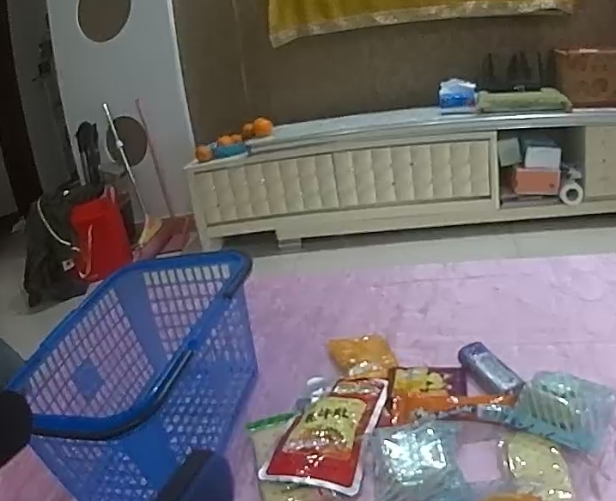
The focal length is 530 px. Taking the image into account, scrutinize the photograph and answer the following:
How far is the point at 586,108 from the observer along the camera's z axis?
1.566 m

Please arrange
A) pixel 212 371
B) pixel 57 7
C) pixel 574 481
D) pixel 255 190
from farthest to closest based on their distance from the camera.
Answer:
pixel 57 7, pixel 255 190, pixel 212 371, pixel 574 481

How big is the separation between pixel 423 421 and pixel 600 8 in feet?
6.305

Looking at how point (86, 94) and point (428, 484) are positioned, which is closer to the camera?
point (428, 484)

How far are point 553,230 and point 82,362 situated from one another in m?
1.615

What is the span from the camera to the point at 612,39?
1.685m

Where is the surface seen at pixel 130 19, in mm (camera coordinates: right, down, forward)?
(-835, -1001, 2076)

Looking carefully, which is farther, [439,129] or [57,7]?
[57,7]

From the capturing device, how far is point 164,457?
1.133ft

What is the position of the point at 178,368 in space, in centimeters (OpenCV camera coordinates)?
(-9.6, 8.0, 36.4)

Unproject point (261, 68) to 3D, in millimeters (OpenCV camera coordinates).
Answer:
(-221, -745, 2093)

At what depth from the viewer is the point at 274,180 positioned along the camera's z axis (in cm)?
188.6

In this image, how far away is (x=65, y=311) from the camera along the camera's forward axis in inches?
77.57

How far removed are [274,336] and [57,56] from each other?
2249 mm

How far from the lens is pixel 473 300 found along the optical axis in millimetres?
591

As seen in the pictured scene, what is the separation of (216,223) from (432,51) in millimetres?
1050

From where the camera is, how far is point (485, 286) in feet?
2.011

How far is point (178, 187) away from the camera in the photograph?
2354 mm

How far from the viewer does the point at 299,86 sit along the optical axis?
208.5cm

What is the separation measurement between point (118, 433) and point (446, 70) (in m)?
1.907

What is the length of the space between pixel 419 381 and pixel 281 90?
1838 mm

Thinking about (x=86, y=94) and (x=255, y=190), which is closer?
(x=255, y=190)

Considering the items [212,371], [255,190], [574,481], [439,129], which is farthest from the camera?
[255,190]
